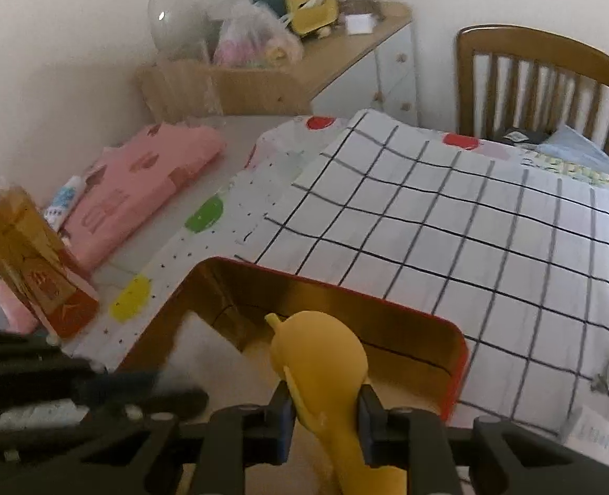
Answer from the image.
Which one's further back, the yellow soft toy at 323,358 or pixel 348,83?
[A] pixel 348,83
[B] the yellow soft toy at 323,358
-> A
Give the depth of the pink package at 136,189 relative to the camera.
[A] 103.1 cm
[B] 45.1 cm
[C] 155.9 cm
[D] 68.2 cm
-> B
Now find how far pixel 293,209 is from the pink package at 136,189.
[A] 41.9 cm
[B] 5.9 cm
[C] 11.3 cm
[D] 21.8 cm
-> D
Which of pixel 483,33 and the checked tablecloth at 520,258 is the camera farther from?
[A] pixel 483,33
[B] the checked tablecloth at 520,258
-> A
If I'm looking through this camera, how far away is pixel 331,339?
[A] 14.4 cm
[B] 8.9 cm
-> A
